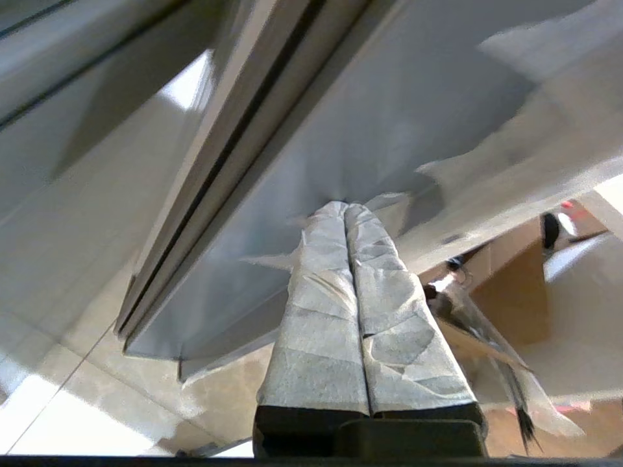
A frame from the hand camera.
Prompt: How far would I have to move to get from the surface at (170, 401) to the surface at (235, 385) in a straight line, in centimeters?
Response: 17.1

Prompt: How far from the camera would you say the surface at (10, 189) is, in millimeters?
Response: 394

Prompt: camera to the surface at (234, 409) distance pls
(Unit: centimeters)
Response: 108.7

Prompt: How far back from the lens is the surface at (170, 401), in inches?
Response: 40.1

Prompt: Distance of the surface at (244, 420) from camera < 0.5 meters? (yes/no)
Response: No

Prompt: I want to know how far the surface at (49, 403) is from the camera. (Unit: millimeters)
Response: 907

